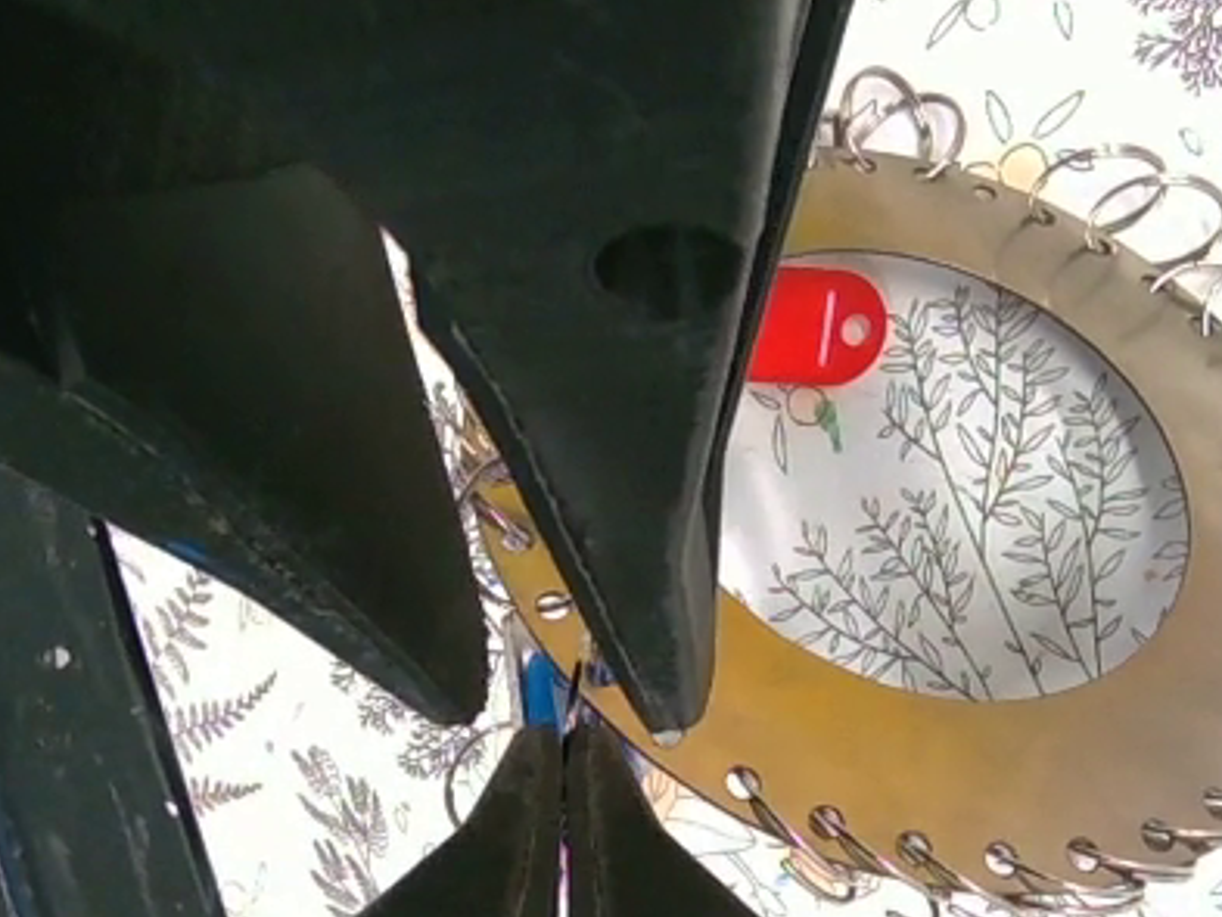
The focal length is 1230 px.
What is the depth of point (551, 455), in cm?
8.5
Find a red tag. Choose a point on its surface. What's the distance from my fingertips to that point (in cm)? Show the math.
Where the fingertips would meet: at (568, 758), depth ≈ 14.9 cm
Red tag: at (822, 324), depth ≈ 23.1 cm
Forward = object depth - fingertip depth = 23.1 - 14.9 = 8.2 cm
Right of the fingertips ≈ 4.7 cm
Down from the fingertips ≈ -7.1 cm
Straight-line distance = √(forward² + right² + down²) = √(8.2² + 4.7² + (-7.1)²) = 11.8 cm
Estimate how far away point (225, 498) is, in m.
0.092
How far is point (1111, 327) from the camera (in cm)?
21.6
